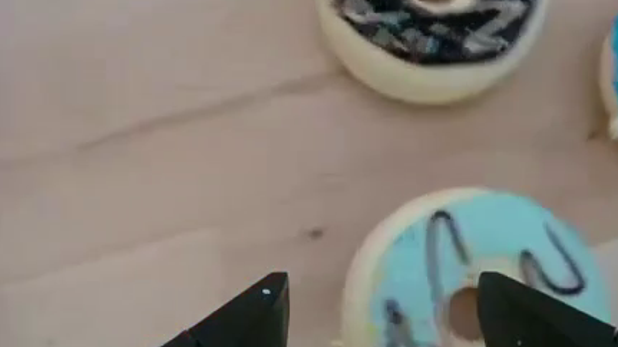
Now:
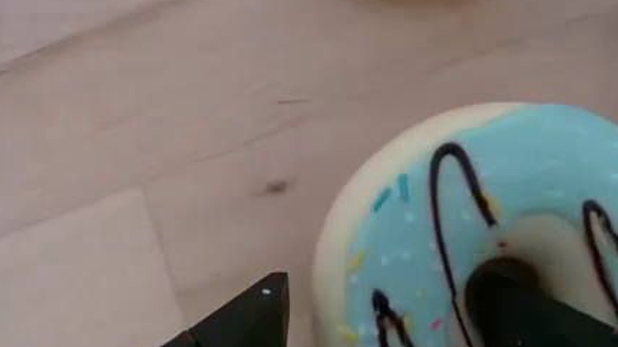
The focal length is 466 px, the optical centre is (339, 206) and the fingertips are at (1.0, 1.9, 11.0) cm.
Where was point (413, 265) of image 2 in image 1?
[416, 284]
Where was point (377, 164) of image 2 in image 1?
[396, 218]
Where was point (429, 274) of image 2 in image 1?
[426, 290]
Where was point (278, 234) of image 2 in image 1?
[314, 267]
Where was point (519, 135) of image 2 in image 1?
[484, 208]
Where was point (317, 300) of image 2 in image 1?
[346, 306]
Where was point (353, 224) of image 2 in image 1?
[377, 255]
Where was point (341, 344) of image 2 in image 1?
[362, 334]
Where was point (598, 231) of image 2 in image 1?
[530, 269]
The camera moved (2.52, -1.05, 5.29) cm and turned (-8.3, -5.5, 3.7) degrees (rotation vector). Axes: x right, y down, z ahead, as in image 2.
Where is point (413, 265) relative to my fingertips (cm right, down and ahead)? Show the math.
Match in image 1: (416, 284)
Lens distortion: small
With the camera's turn undone = (416, 284) rotated by (8.3, 5.5, -3.7) degrees = (464, 210)
Shift in y = 210 − 265 = -55 px
Pixels from centre = 210 − 206 = 4 px
Depth = (focal length × move down − pixels from centre × move ahead) ÷ shift = (466 × (-1.05) − 4 × 5.29) ÷ (-55) = (-489.3 − 21.16) ÷ (-55) = -510.46 ÷ (-55) = 9.3 cm
Right of the camera = (x − centre x) × depth ÷ focal length = (413 − 339) × 9.3 ÷ 466 = 1.5 cm
Down from the camera = (y − centre y) × depth ÷ focal length = (265 − 206) × 9.3 ÷ 466 = 1.2 cm
Offset = (right, down, depth) − fingertips = (1.5, 1.2, 9.3) − (1.0, 1.9, 11.0) = (0.5, -0.7, -1.7) cm
Would the fingertips close on that exact spot? maybe
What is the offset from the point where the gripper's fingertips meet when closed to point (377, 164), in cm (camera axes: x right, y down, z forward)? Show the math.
Match in image 1: (396, 218)
Lens distortion: small
With the camera's turn undone = (396, 218) rotated by (8.3, 5.5, -3.7) degrees = (441, 145)
Shift in x = 441 − 377 = 64 px
Pixels from centre = 441 − 339 = 102 px
Depth = (focal length × move right − pixels from centre × move ahead) ÷ shift = (466 × 2.52 − 102 × 5.29) ÷ 64 = (1174.32 − 539.58) ÷ 64 = 634.74 ÷ 64 = 9.9 cm
Right of the camera = (x − centre x) × depth ÷ focal length = (377 − 339) × 9.9 ÷ 466 = 0.8 cm
Down from the camera = (y − centre y) × depth ÷ focal length = (164 − 206) × 9.9 ÷ 466 = -0.9 cm
Offset = (right, down, depth) − fingertips = (0.8, -0.9, 9.9) − (1.0, 1.9, 11.0) = (-0.2, -2.8, -1.1) cm
Would the fingertips close on that exact spot? no
